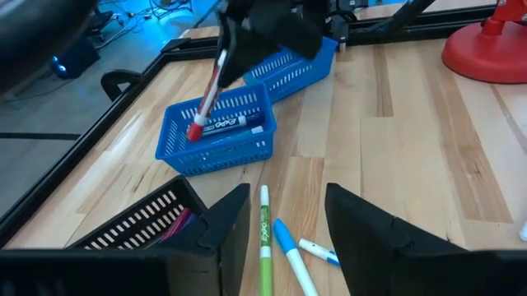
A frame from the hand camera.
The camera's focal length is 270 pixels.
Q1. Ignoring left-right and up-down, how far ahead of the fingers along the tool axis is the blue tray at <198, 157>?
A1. Approximately 0.215 metres.

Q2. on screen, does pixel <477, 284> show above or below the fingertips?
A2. Below.

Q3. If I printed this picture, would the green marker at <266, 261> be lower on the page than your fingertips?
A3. Yes.

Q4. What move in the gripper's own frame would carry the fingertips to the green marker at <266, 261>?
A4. Left: 0.009 metres / down: 0.132 metres / forward: 0.107 metres.

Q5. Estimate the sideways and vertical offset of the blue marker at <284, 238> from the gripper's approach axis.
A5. Right: 0.009 metres / down: 0.119 metres.

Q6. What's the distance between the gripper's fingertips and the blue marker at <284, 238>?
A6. Approximately 0.172 metres.

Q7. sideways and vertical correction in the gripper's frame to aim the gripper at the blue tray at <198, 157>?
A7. Left: 0.094 metres / down: 0.067 metres.

